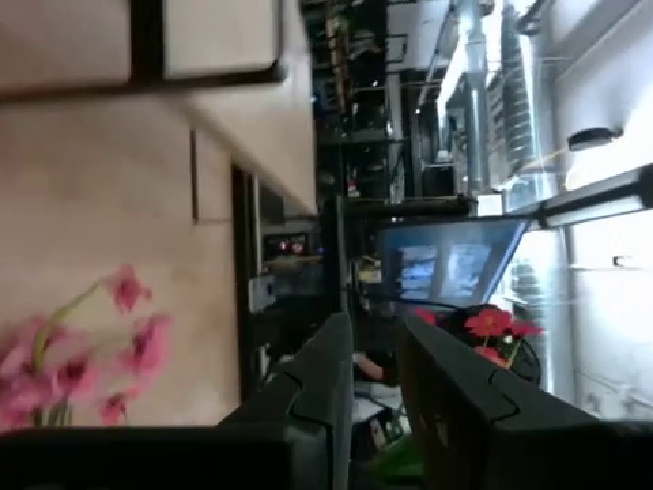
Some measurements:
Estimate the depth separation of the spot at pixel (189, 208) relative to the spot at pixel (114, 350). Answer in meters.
0.174
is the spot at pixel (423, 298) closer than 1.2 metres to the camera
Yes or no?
no
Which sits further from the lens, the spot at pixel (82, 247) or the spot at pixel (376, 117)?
spot at pixel (376, 117)
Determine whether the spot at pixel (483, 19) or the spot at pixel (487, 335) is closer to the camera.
spot at pixel (487, 335)
